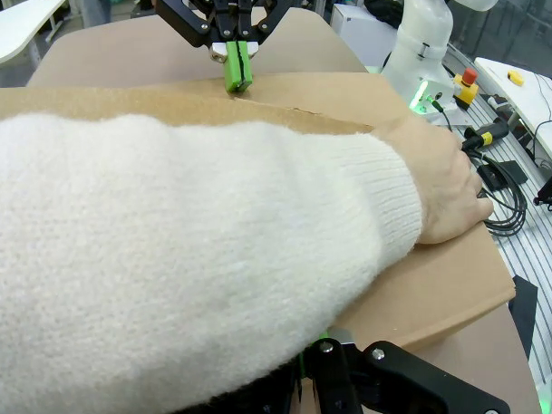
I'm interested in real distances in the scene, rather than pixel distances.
Calculate the distance from point (113, 289) to point (422, 24). Use a full sentence.
Answer:
Going straight from point (113, 289) to point (422, 24) covers 69.3cm.
What's the distance from my viewpoint to point (113, 289)? Use a full sentence.
Answer:
In camera coordinates, point (113, 289) has a depth of 6.0cm.
Would you say point (422, 321) lies more than 38cm from where the camera is?
Answer:
No.
Which lies at the greater depth: point (380, 351) or point (406, 90)? Use a full sentence.
Answer:
Out of point (380, 351) and point (406, 90), the one further from the camera is point (406, 90).
Point (406, 90) to point (540, 312), how far? Tell me briefly.
Answer:
Straight-line distance, point (406, 90) to point (540, 312): 53.0cm.
Give me the range from the camera to point (422, 24). Use a full sentence.
Answer:
In this image, the depth of point (422, 24) is roughly 53.9cm.
What's the z-distance of point (517, 213) from the camera? Use a full sentence.
Answer:
The depth of point (517, 213) is 53.3cm.
What's the distance from my viewpoint to point (540, 312)? Use a full sentence.
Answer:
From the look of it, point (540, 312) is 42.9cm from the camera.
